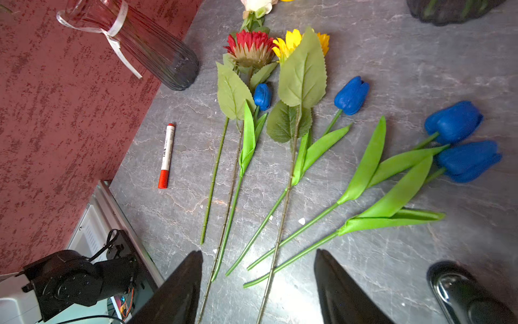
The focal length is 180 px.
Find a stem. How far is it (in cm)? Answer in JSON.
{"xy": [214, 171], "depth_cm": 35.0}
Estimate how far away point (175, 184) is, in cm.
39.5
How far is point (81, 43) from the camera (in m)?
0.421
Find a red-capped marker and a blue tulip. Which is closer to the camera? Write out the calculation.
Red-capped marker: at (170, 133), depth ≈ 42.6 cm
Blue tulip: at (263, 92), depth ≈ 30.7 cm
Comparison: 30.7 < 42.6
Closer: blue tulip
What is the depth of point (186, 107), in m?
0.440
